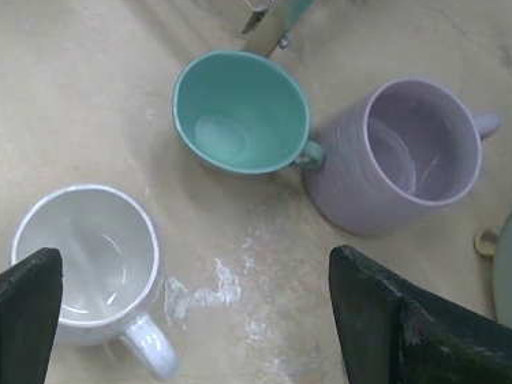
- The arm nudges the teal cup seen at (242, 114) directly toward the pink cup seen at (403, 148). In which image direction does the teal cup seen at (242, 114) move, right or left?
- Right.
- To grab the pink cup seen at (403, 148) from the side while staying clear of the teal cup seen at (242, 114), approach from its right or left side, camera's view?
- Right.
- Relative to the white cup seen at (103, 234), does the gripper go toward or away from it when sliding slightly left in the camera's view?
- Toward.
- If the camera turned away from the white cup seen at (103, 234) by mistake, from which edge of the view would the white cup seen at (103, 234) leave, left or right?
- Left.
